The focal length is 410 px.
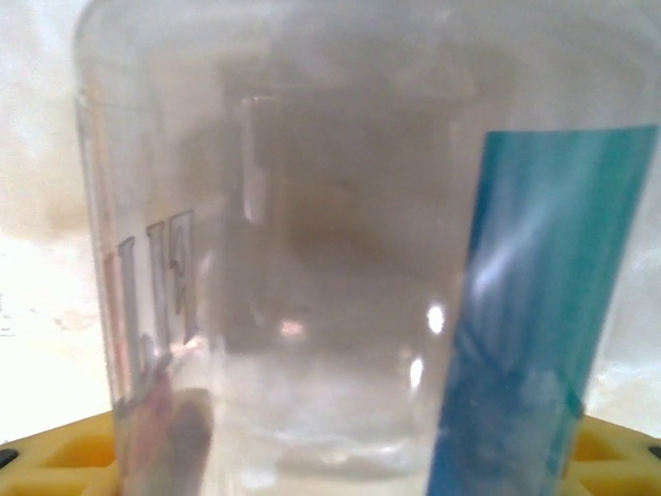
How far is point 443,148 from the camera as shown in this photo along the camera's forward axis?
0.296 feet

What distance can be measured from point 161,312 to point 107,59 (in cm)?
6.1

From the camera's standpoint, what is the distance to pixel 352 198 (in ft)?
0.31

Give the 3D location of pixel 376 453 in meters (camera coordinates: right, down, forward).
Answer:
(0.013, 0.057, 0.116)

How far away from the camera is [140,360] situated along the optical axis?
110mm

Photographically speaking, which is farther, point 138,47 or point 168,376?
point 168,376

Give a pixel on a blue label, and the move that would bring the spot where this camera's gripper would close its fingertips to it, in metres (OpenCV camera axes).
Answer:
[537,310], offset (0.053, -0.020, 0.012)

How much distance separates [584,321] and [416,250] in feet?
0.16

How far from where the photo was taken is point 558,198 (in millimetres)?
97

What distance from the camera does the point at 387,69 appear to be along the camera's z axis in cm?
8.6

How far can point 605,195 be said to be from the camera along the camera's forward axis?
3.75 inches

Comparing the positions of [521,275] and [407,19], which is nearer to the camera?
[407,19]

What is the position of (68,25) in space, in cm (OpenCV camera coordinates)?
(-5.6, -4.8, 8.6)

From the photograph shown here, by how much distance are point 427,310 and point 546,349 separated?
36mm

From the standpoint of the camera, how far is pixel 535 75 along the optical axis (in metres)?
0.09

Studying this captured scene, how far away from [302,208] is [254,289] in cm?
2.4

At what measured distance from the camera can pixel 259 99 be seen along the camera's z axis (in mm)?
89

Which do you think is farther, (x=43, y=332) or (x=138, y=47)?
(x=43, y=332)
